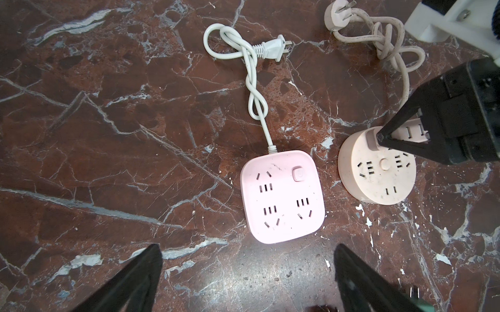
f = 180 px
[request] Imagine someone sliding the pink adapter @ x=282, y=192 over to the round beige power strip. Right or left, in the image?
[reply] Right
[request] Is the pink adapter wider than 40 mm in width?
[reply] Yes
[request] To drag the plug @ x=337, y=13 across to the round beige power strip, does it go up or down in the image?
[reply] Down
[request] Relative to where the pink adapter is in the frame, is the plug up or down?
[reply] Up
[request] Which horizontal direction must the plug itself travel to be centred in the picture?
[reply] Left
